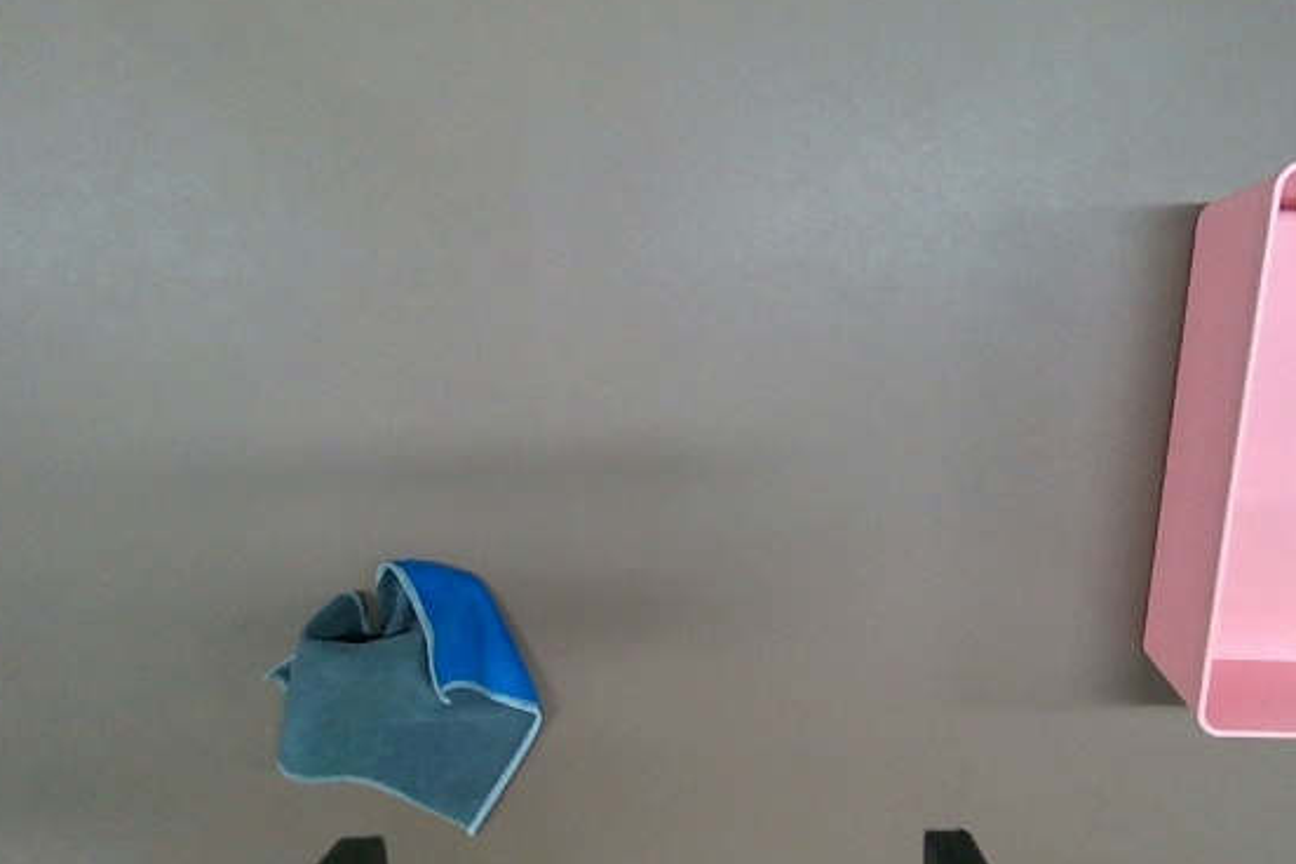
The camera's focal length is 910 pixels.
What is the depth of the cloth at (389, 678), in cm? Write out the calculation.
Physical size ≈ 17.1 cm
Edge pixels: (296, 649), (540, 725)
Size in pixels = √((540 - 296)² + (725 - 649)²) = 256 px
Depth = focal length × physical size / size in pixels = 910 × 17.1 / 256 = 60.8 cm
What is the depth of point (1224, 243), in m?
0.522
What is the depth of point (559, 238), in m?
0.578
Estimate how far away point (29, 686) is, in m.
0.658
